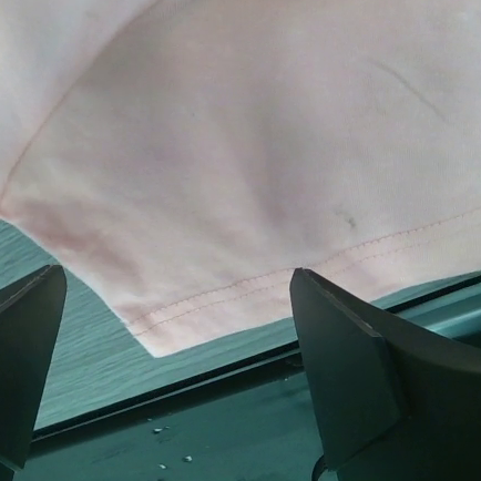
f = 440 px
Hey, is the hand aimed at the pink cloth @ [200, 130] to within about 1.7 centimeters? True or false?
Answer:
False
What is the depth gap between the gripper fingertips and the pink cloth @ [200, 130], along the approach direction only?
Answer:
0.044 meters
